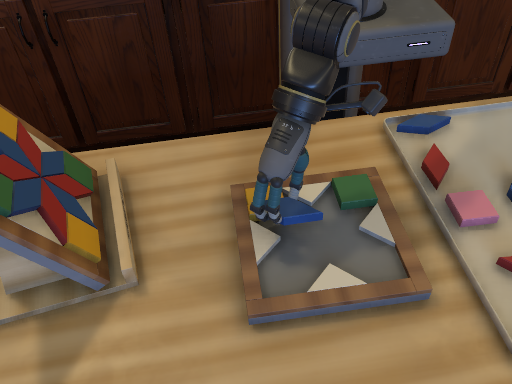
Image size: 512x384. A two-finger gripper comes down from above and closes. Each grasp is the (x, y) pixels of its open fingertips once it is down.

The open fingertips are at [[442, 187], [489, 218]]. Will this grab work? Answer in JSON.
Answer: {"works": false, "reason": "finger_hits_object"}

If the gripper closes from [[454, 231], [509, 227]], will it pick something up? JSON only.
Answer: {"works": false, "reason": "slips"}

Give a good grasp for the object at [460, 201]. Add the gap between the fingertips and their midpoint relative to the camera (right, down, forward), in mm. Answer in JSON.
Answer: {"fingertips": [[443, 211], [496, 208]], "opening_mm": 74, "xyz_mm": [296, 25, 656]}

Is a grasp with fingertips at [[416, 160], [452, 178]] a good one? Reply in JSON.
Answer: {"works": true}

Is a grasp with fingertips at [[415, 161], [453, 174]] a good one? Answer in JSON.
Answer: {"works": true}

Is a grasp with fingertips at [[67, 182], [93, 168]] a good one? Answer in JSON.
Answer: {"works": false, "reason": "misses"}

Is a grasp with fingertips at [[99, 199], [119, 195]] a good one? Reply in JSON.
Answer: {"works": false, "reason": "finger_hits_object"}

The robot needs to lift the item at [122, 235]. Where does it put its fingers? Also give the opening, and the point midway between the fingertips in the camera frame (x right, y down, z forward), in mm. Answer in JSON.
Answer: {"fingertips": [[108, 221], [134, 214]], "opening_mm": 36, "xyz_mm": [-189, 37, 666]}

